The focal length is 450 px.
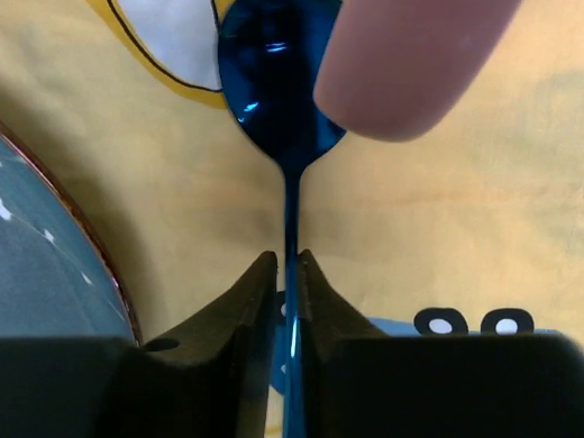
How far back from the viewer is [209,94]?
0.133 metres

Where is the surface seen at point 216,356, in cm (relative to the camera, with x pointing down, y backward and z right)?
(2.0, -6.5, -1.1)

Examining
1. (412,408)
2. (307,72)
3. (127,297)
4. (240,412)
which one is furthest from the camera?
(127,297)

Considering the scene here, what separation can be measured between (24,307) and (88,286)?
4.7 cm

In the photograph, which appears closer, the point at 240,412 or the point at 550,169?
the point at 240,412

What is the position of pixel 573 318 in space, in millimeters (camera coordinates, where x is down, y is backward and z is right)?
(35, -152, 98)

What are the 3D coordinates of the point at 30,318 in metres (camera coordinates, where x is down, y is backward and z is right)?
(0.041, -0.185, -0.107)

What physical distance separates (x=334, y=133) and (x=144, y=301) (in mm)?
105

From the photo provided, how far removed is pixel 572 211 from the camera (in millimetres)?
133

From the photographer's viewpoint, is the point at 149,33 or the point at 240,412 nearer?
the point at 240,412

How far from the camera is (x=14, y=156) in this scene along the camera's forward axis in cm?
12.6

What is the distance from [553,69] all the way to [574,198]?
0.041 m

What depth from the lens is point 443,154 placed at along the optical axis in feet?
0.429

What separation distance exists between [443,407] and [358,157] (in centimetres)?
11.0

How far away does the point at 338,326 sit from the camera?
0.085m

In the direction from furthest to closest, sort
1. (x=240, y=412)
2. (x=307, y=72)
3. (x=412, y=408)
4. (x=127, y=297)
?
(x=127, y=297) → (x=307, y=72) → (x=240, y=412) → (x=412, y=408)

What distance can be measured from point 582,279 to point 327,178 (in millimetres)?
91

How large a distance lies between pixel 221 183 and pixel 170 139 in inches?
0.85

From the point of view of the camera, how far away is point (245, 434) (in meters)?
0.084

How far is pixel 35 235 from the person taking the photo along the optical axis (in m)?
0.160

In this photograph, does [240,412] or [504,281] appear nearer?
[240,412]

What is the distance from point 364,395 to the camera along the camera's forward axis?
0.031 meters

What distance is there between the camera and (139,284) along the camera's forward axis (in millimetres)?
175
